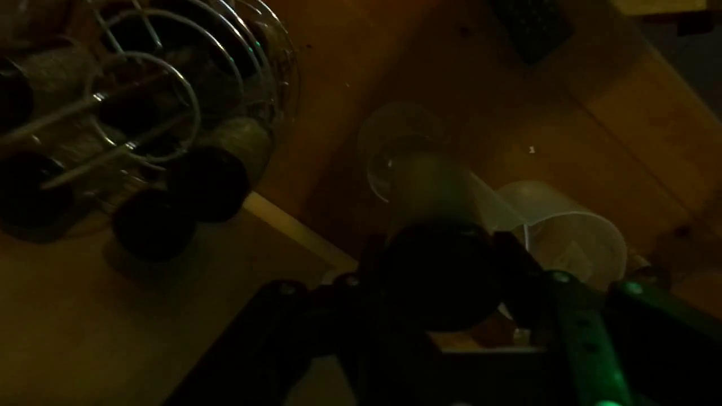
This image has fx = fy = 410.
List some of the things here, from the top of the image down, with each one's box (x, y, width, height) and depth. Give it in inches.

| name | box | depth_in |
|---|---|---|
| black remote control | [491, 0, 82, 64] | 15.7 |
| metal wire rack | [0, 0, 300, 189] | 12.3 |
| clear drinking glass | [358, 102, 85, 100] | 17.2 |
| clear plastic cup | [474, 176, 153, 115] | 17.6 |

